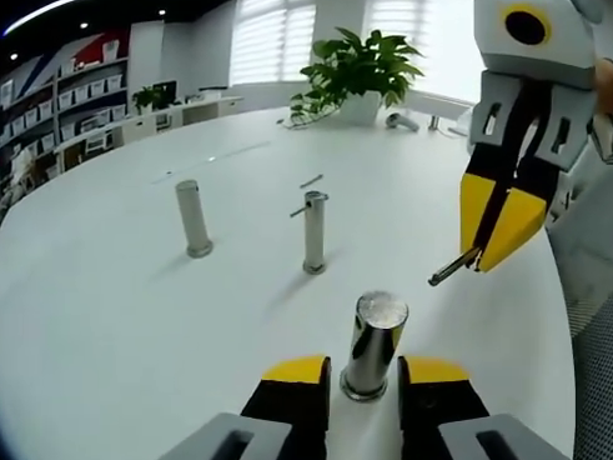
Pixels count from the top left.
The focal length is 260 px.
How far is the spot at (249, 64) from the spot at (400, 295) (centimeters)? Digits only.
420.2
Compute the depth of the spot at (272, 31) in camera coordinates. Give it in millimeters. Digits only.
2927
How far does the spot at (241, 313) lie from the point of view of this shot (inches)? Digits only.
6.8
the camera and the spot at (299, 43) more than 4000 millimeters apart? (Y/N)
N.
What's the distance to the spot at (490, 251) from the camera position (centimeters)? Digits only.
10.5
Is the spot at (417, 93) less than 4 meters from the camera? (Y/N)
Y.
